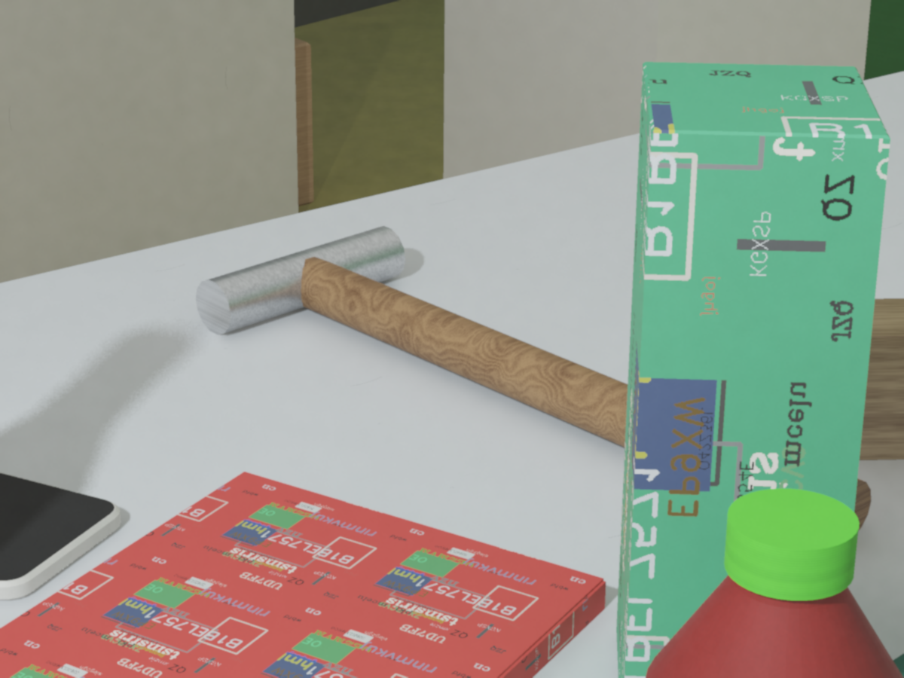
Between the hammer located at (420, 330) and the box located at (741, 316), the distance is 35 cm.
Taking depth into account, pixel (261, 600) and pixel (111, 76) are 197 cm apart.
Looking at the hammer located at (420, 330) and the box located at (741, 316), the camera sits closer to the box.
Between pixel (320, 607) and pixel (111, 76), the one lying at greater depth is pixel (111, 76).
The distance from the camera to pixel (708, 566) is 62 cm.
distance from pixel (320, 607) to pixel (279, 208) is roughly 215 cm
